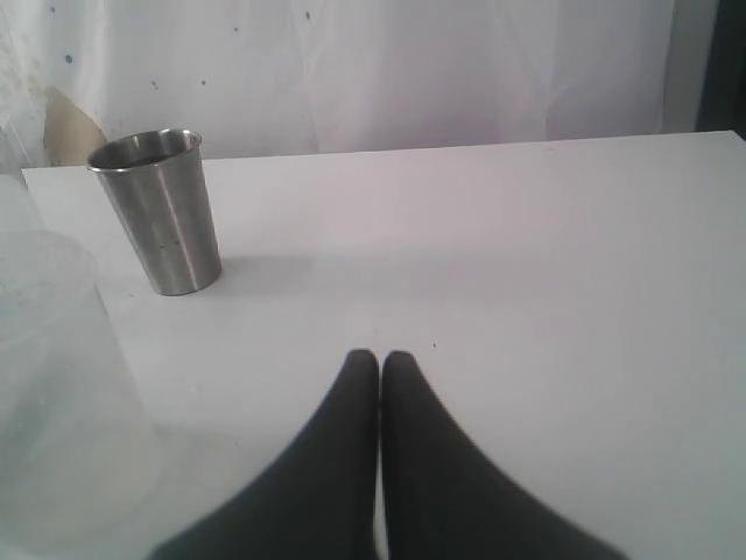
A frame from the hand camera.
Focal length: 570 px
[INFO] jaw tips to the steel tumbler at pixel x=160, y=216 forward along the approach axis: 0.284 meters.
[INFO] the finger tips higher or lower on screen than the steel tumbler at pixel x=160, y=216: Lower.
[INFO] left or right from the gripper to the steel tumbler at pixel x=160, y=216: Left.
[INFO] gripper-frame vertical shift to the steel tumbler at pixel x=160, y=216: Down by 0.039 meters.
